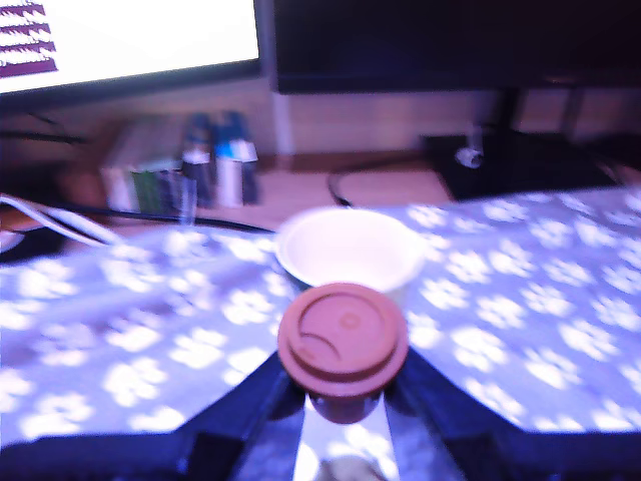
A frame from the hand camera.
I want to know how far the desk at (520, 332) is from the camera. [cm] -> It's roughly 31.1 centimetres from the lens.
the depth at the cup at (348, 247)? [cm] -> 30.4 centimetres.
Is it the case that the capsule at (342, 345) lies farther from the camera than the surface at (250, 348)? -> No.
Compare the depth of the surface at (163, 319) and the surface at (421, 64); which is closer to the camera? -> The surface at (163, 319) is nearer.
